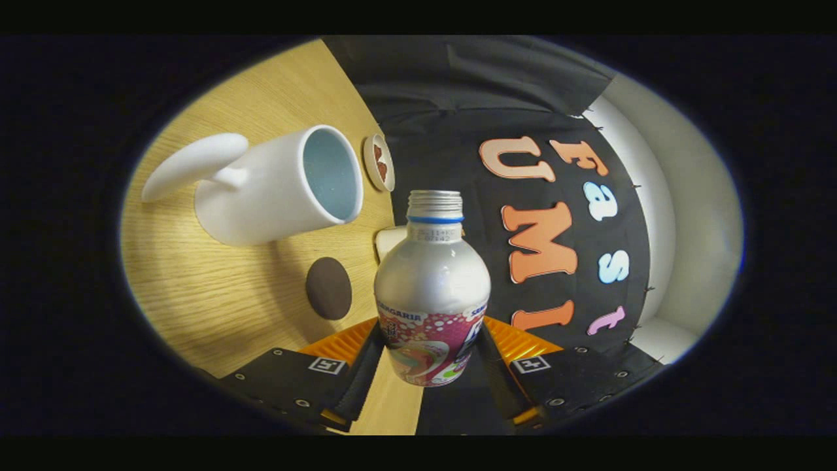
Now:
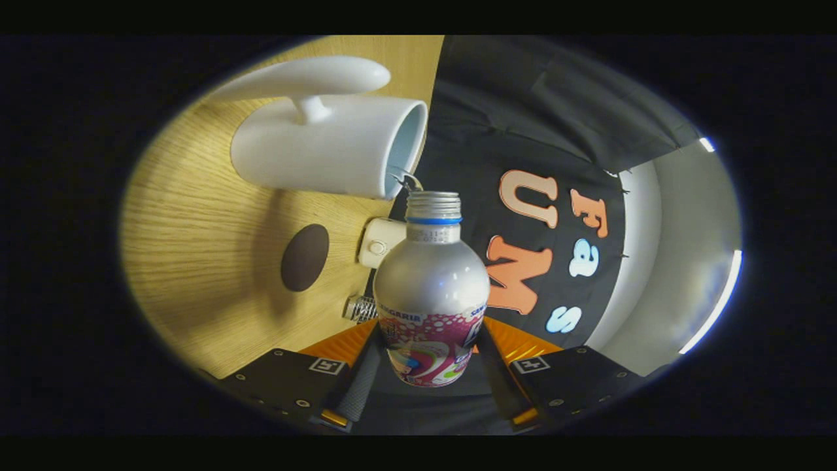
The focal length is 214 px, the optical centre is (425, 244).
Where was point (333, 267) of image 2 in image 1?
[361, 288]
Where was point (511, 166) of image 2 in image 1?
[482, 138]
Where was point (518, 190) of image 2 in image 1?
[501, 157]
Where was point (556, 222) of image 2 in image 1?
[553, 174]
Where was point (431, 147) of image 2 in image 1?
[399, 147]
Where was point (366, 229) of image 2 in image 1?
[376, 244]
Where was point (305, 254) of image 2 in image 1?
[325, 286]
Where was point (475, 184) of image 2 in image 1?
[459, 165]
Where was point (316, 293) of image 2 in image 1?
[358, 316]
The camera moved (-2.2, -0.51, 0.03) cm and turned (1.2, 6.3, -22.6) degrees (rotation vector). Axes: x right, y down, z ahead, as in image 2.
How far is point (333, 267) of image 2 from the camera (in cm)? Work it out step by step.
Match in image 1: (361, 288)
Lens distortion: too large to triangulate
Depth by eye ≈ 31.3 cm
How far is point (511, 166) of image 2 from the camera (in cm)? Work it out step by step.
Match in image 1: (482, 138)
Lens distortion: too large to triangulate
Depth by eye ≈ 65.6 cm
